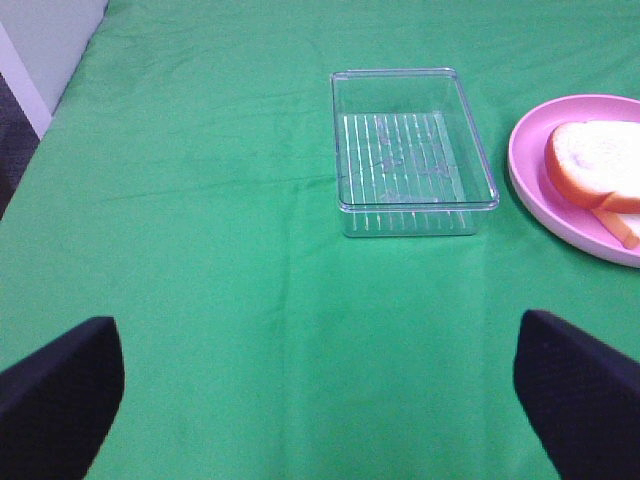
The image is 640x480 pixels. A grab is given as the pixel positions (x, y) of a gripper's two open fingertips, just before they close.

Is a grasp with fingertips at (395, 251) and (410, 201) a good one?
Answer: Yes

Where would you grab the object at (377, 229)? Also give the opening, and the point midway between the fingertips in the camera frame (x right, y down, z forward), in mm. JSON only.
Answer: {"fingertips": [[442, 146], [486, 146]], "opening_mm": 42, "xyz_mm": [144, -70, 486]}

